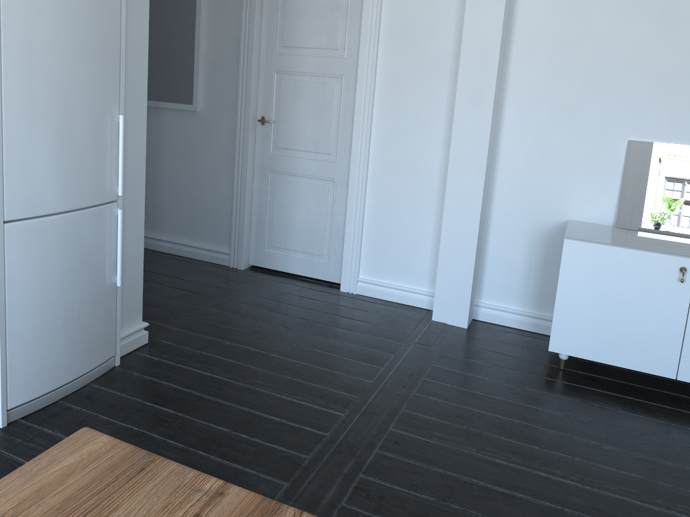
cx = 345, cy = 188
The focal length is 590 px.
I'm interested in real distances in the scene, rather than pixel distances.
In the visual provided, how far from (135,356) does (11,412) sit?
69cm

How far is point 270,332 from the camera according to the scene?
3383mm

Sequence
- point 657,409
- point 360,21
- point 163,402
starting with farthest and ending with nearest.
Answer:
point 360,21, point 657,409, point 163,402

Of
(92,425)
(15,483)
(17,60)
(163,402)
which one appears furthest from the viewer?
(163,402)

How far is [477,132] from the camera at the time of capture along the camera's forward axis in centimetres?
349

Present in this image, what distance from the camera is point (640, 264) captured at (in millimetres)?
2909

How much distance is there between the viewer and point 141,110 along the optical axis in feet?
9.43

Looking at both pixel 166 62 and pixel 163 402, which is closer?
pixel 163 402

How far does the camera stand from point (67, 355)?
2524 mm

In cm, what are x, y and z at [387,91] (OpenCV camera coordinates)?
(28, -63, 388)

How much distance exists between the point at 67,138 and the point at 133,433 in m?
1.20

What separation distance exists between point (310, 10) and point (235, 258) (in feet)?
6.21

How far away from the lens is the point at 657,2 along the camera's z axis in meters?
3.23

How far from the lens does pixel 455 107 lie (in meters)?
3.52

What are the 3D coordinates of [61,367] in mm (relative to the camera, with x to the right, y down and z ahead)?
(-1197, 762, 2507)

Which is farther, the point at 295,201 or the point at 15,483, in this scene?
the point at 295,201

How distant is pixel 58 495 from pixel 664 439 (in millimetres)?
2549

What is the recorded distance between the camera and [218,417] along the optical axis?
98.3 inches

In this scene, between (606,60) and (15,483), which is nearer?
(15,483)

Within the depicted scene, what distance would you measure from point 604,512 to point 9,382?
226cm

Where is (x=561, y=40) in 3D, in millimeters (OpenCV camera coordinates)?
(1256, -854, 3440)

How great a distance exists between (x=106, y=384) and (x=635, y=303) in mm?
2552

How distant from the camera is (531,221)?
3.63 metres
